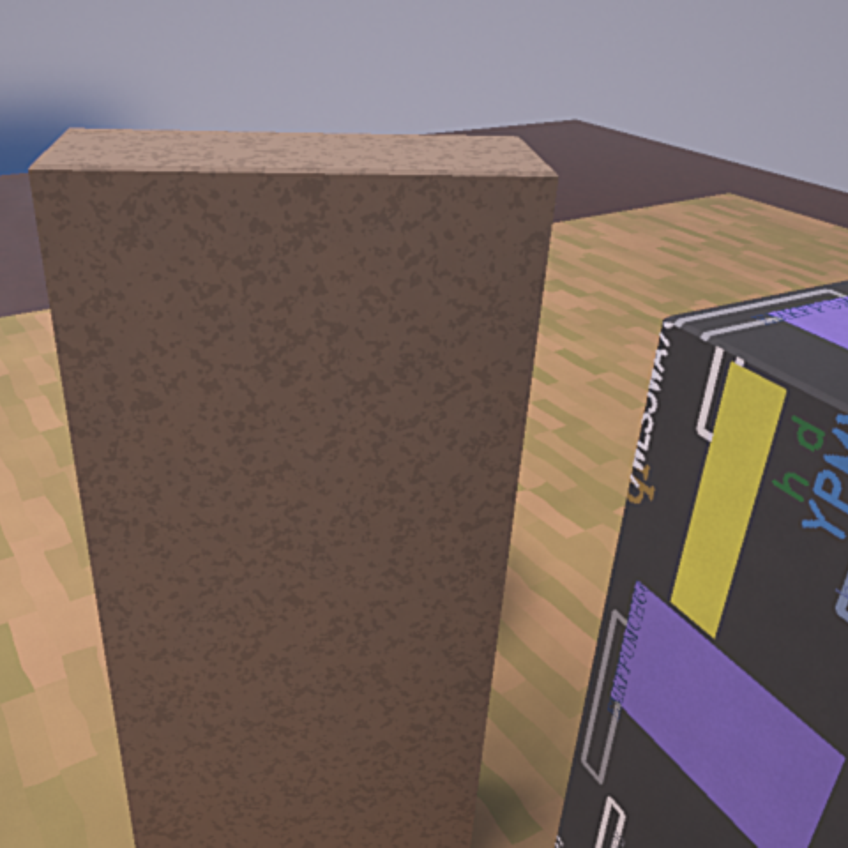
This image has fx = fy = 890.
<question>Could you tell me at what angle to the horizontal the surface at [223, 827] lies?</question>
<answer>approximately 90°</answer>
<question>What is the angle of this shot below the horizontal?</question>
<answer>approximately 29°</answer>
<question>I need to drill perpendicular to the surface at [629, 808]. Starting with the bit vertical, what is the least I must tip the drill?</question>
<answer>approximately 90°</answer>
